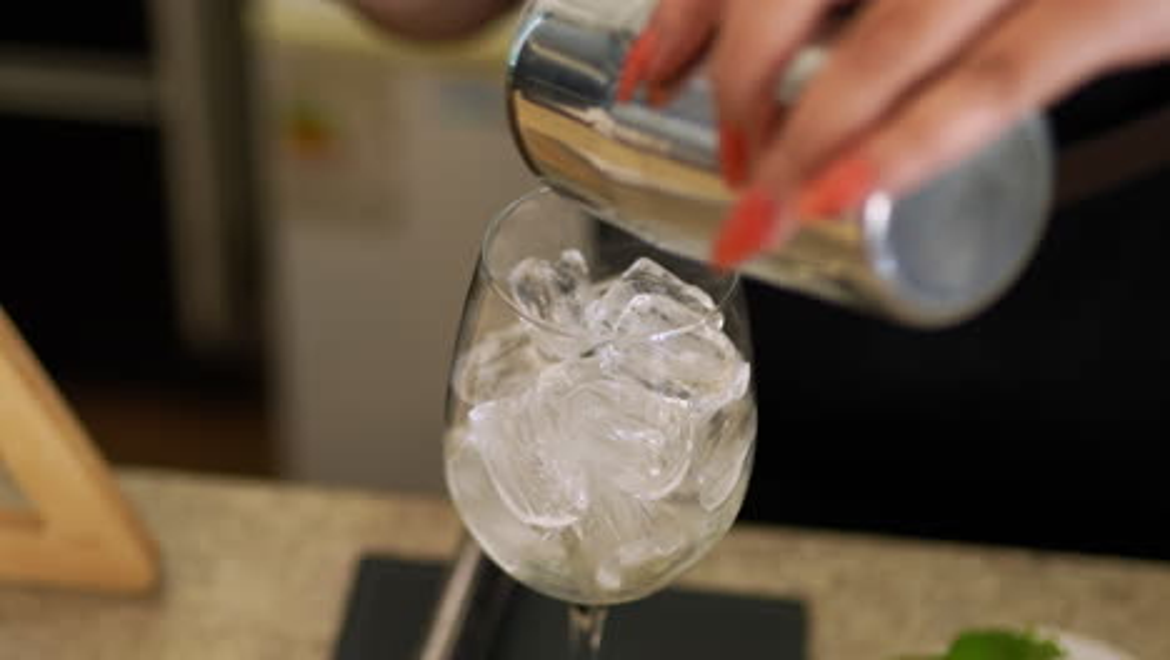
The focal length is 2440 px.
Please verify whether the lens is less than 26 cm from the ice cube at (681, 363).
no
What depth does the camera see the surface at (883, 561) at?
83.2 cm
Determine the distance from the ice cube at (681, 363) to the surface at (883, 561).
21.4 cm
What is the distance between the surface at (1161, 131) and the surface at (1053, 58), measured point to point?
37.1 cm
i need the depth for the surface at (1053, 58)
53.1 cm
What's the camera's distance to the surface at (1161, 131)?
88.6 cm
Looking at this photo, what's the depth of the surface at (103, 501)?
77.9 cm
